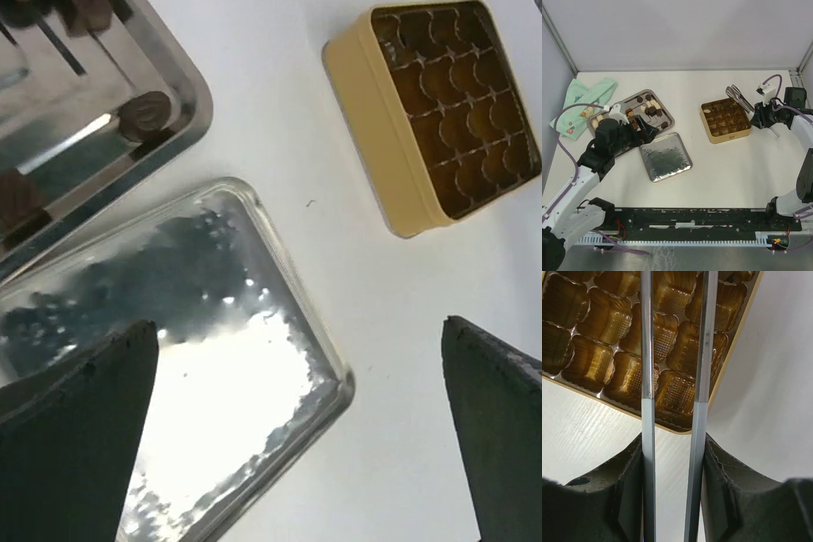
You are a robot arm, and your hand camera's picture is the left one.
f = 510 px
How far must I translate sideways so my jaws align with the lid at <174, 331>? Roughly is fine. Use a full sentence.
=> Lining my fingers up with the lid at <174, 331> takes a sideways move of 3 inches to the left.
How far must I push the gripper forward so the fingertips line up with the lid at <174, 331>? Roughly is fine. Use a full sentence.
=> The lid at <174, 331> lies ahead of the gripper tips, along the gripper axis, by 3 inches.
